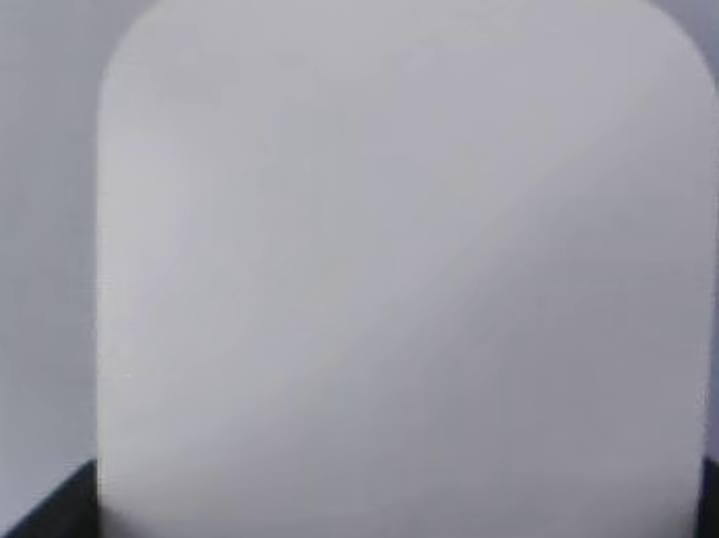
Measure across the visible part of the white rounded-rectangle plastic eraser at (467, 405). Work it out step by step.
True size ≈ 6.1 cm
Edge pixels: (100, 405), (705, 405)
Apparent size = 705 - 100 = 605 px
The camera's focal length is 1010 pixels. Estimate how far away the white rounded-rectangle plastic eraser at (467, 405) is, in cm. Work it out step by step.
Depth = focal length × true size / apparent size = 1010 × 6.1 / 605 = 10.2 cm
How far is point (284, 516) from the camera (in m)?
0.103
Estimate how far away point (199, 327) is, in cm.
10.1
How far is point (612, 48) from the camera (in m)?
0.099
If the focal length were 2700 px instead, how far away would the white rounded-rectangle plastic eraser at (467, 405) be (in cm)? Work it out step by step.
Depth = focal length × true size / apparent size = 2700 × 6.1 / 605 = 27.2 cm
